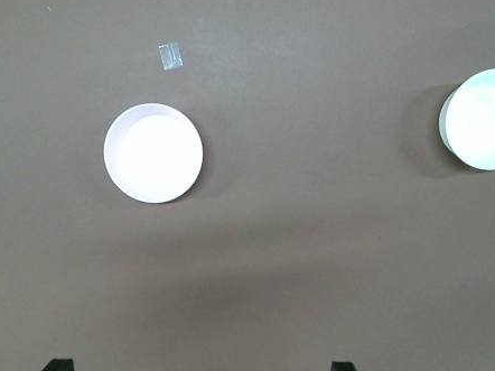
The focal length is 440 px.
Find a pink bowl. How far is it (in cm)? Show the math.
Location: (152, 151)
Endpoints: (103, 153), (203, 153)
Span in pixels = 203 − 103 = 100 px
True span ≈ 12.3 cm
Distance = focal length × true span / span in pixels = 440 × 12.3 / 100 = 54.1 cm
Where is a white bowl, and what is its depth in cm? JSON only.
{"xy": [494, 118], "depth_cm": 52.6}
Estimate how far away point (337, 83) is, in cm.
54.3
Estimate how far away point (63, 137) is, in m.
0.562
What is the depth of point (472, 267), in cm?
58.1
